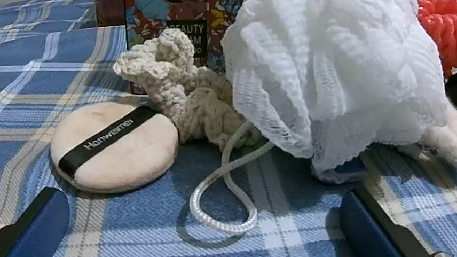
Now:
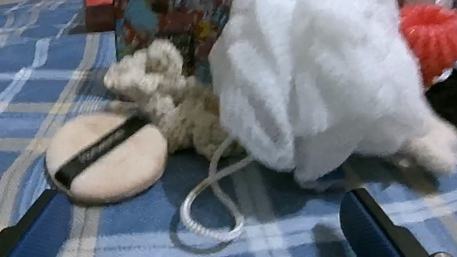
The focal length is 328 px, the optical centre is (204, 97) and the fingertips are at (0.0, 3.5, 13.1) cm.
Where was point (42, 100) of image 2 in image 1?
[50, 92]
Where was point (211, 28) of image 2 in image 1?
[223, 18]
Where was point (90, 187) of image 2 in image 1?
[95, 177]
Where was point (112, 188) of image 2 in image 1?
[118, 178]
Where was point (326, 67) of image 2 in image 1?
[344, 48]
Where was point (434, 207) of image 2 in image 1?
[455, 202]
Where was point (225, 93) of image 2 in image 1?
[238, 76]
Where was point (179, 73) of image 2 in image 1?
[191, 62]
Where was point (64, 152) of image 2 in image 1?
[70, 141]
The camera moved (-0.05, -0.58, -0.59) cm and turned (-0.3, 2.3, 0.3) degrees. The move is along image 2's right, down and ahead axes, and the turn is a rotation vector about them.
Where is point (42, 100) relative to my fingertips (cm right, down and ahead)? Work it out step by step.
Same point in image 1: (50, 92)
Lens distortion: too large to triangulate
Estimated depth ~ 19.1 cm
Right of the camera ~ -10.3 cm
Down from the camera ~ 0.2 cm
From the fingertips = (right, down, depth) - fingertips = (-10.3, 0.2, 19.1) - (0.0, 3.5, 13.1) = (-10.3, -3.3, 6.0) cm
Between the fingers? no
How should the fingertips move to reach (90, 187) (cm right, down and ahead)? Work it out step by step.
Same point in image 1: (95, 177)
Lens distortion: too large to triangulate
Estimated depth ~ 11.7 cm
Right of the camera ~ -4.3 cm
Down from the camera ~ 3.4 cm
From the fingertips = (right, down, depth) - fingertips = (-4.3, 3.4, 11.7) - (0.0, 3.5, 13.1) = (-4.3, -0.1, -1.4) cm
Between the fingers? maybe
